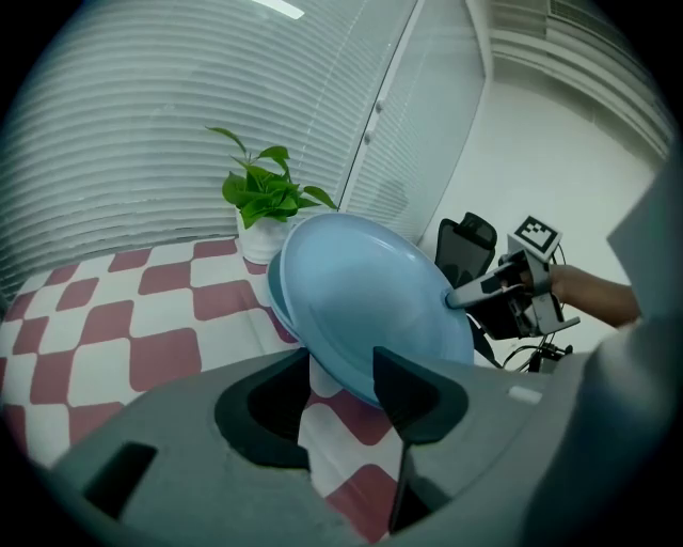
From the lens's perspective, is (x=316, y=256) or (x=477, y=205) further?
(x=477, y=205)

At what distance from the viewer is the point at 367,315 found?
150 mm

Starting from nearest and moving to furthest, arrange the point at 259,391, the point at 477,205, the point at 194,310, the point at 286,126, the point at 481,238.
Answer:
1. the point at 259,391
2. the point at 194,310
3. the point at 286,126
4. the point at 481,238
5. the point at 477,205

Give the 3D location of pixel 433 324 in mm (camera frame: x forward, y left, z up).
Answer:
(162, -103, -60)

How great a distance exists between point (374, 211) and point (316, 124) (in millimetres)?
423

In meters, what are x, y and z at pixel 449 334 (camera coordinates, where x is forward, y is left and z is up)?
(0.152, -0.120, -0.071)

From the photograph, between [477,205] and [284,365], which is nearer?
[284,365]

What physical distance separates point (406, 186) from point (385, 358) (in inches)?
33.70

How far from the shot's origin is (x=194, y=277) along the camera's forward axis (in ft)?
0.656

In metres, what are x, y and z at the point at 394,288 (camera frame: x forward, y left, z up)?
(0.182, -0.062, -0.022)

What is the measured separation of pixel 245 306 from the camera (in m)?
0.198

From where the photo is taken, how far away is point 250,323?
0.180 metres

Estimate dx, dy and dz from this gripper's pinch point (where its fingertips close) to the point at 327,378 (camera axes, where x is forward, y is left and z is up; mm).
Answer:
(45, 24, -64)

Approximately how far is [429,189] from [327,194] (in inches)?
38.42

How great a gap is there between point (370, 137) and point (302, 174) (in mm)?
245

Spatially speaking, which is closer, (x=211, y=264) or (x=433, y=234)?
(x=211, y=264)

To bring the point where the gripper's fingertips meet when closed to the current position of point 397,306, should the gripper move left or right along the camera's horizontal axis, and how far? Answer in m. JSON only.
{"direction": "right", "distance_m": 0.053}

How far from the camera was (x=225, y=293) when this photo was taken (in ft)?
0.660

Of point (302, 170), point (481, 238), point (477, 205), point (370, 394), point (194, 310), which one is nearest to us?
point (370, 394)

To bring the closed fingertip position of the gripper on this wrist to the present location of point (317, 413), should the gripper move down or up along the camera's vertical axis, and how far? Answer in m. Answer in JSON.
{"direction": "down", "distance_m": 0.082}

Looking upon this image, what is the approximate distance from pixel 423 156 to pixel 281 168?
736 millimetres

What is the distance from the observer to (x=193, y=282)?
19.2 centimetres

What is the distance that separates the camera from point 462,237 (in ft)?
3.105

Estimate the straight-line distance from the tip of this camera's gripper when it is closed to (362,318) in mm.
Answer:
39

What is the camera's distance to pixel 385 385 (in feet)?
0.256

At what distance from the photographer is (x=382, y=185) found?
2.005 ft

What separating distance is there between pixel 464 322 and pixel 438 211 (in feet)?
4.529
